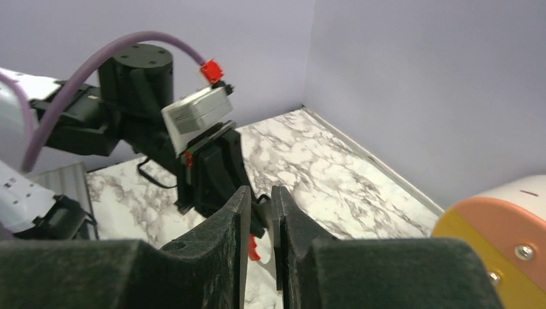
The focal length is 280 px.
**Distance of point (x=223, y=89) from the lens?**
Around 0.245 meters

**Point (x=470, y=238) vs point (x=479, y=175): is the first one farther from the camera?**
No

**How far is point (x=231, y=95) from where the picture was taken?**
Around 0.880 meters

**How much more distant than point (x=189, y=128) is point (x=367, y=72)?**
Around 0.526 meters

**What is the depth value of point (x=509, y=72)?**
Around 0.500 meters

